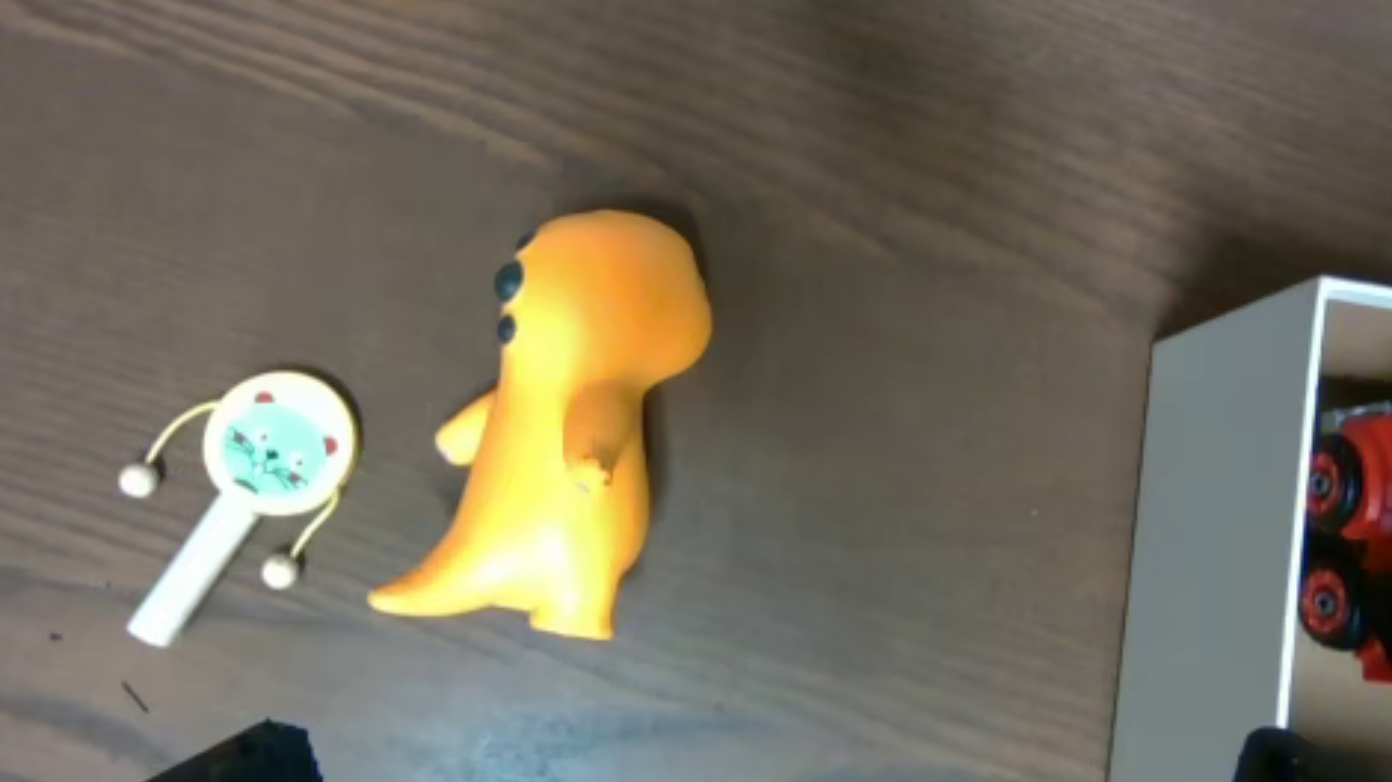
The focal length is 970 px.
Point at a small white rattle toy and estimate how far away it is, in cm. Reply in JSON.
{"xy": [282, 428], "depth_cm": 33.5}
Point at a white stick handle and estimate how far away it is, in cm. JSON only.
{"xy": [214, 540], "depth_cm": 32.8}
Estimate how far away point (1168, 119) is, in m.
0.386
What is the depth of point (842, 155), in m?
0.372
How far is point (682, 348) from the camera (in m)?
0.315
